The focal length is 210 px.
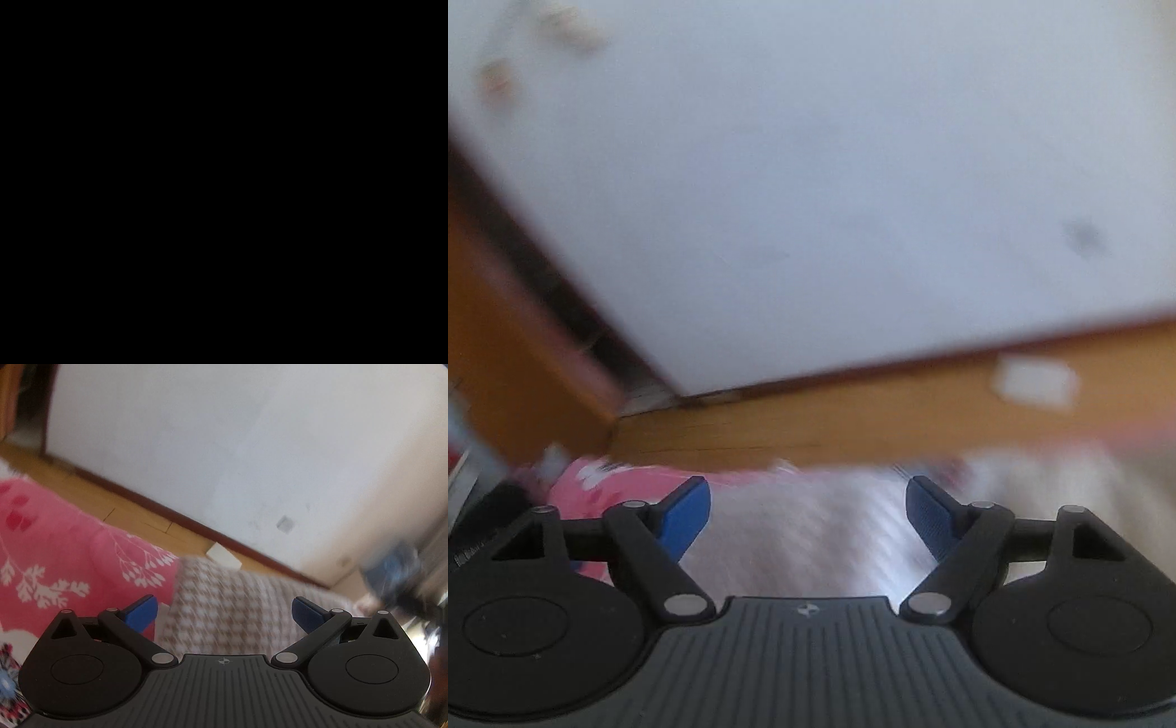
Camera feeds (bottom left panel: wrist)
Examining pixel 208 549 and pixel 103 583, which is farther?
pixel 208 549

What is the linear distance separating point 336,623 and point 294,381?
0.896 meters

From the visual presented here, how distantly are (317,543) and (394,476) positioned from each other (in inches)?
23.50

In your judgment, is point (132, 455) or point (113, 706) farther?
point (132, 455)

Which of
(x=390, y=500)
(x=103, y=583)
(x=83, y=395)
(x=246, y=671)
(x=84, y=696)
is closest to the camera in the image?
(x=84, y=696)

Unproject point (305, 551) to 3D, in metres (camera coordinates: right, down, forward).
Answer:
(0.464, 0.014, 1.169)

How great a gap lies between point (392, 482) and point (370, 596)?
660 millimetres

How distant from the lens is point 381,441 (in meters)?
0.675

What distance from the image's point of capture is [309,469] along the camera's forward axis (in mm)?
849

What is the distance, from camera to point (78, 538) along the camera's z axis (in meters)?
0.322

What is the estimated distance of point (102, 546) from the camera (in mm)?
342

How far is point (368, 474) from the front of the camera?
800 millimetres

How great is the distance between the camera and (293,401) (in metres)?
0.661

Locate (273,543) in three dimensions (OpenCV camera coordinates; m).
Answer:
(0.271, -0.027, 1.165)

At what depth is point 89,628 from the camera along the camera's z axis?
0.258 ft

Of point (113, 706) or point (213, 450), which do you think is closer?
point (113, 706)

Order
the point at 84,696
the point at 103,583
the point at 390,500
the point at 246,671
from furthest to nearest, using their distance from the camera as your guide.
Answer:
the point at 390,500 > the point at 103,583 > the point at 246,671 > the point at 84,696

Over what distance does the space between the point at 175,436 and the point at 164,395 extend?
0.678 feet

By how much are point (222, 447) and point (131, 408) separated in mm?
473

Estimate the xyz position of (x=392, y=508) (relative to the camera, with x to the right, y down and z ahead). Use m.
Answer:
(0.930, -0.226, 0.875)

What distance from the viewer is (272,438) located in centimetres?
78.3

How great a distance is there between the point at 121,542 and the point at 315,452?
836mm

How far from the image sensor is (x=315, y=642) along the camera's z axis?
71 millimetres
